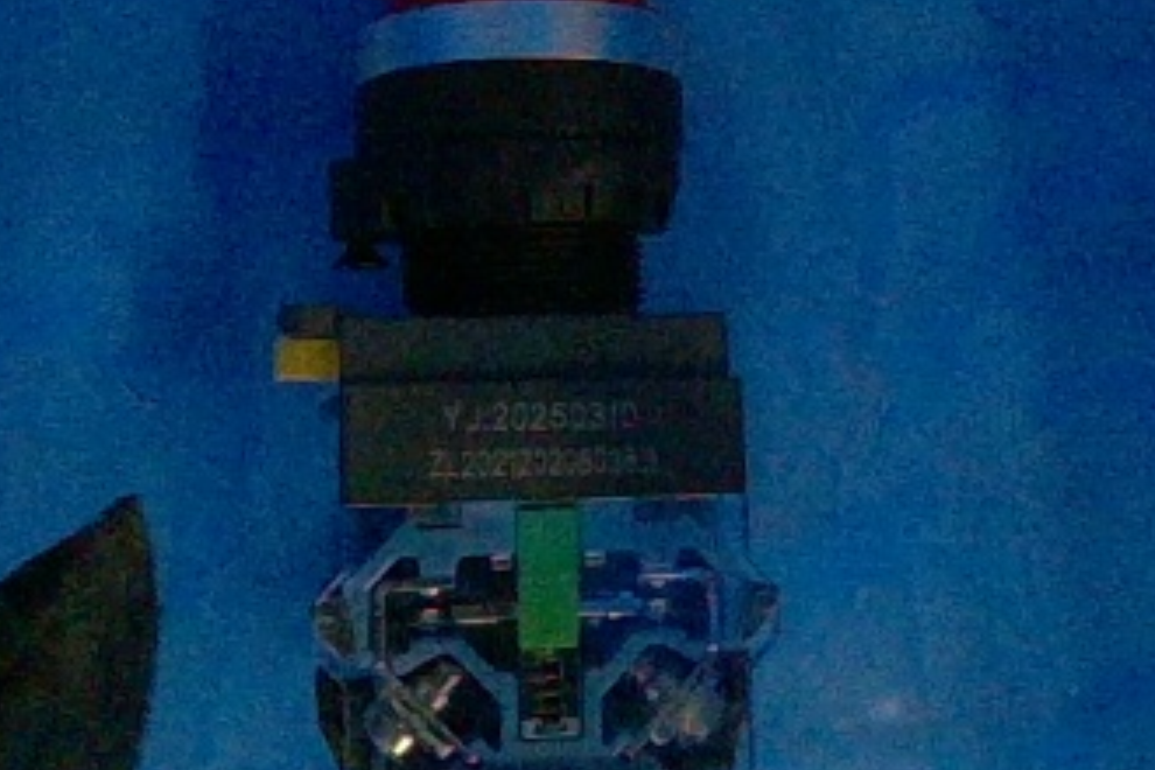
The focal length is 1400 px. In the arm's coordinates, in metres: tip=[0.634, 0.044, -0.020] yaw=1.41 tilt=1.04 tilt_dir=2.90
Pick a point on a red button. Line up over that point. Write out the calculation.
Red button: at (523, 334)
Spot straight below the gripper: (623, 622)
Gap right in the picture ~ -0.010 m
Gap up in the picture ~ 0.021 m
Picture right, in the arm's axes = (cos(yaw), sin(yaw)) = (cos(1.41), sin(1.41)) = (0.160, 0.987)
Picture up, in the arm's axes = (-sin(yaw), cos(yaw)) = (-0.987, 0.160)
Move = gap right * picture right + gap up * picture up = -0.010 * (0.160, 0.987) + 0.021 * (-0.987, 0.160) = (-0.022, -0.007) m
Goal = tip + move = (0.634, 0.044) + (-0.022, -0.007) = (0.612, 0.037) m
Length of the move = sqrt((-0.022)**2 + (-0.007)**2) = 0.023 m
Lined up to begin with (within 0.02 m)? 0.023 >= 0.02, so no
